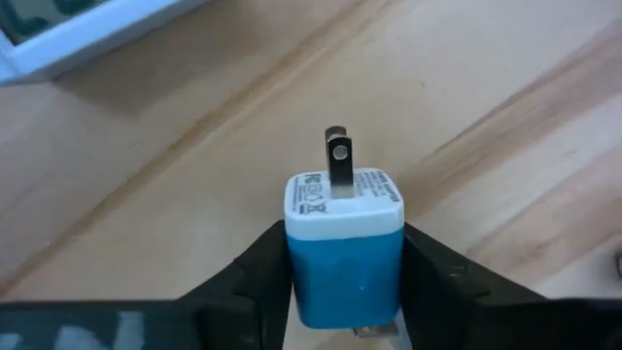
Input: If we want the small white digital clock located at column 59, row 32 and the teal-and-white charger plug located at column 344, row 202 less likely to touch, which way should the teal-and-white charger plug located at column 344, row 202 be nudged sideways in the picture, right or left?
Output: Right.
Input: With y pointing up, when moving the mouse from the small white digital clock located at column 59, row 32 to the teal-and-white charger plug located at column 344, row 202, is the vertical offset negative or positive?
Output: Negative.
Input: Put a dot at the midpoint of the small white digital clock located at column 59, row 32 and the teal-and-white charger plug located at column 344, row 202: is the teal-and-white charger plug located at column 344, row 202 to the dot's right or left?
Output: Right.
